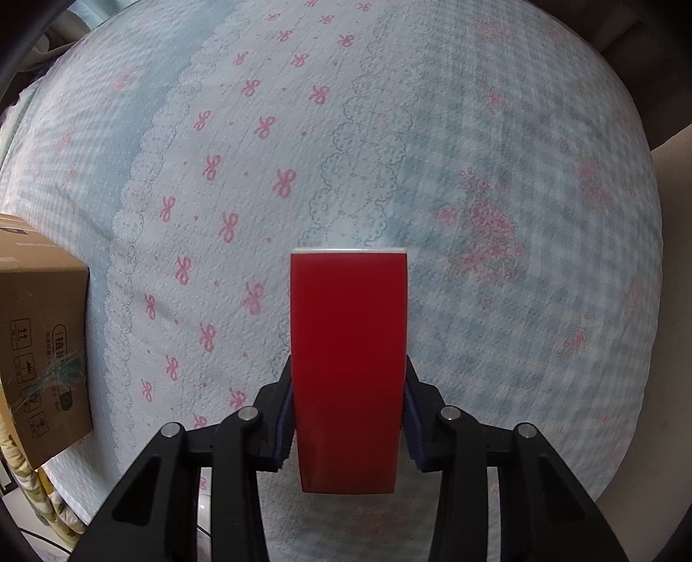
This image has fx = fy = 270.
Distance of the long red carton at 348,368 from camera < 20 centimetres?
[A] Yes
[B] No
A
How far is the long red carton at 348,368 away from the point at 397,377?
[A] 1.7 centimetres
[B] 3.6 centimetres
A
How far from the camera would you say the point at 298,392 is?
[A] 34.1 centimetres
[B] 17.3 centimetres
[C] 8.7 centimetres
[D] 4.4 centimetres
C
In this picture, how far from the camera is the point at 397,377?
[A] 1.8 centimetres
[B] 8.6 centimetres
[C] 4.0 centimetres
B
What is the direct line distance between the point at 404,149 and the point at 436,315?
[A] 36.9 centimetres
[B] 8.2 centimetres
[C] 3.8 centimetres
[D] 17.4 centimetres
B
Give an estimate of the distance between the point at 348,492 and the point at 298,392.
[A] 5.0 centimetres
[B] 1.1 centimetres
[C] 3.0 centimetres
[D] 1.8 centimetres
A
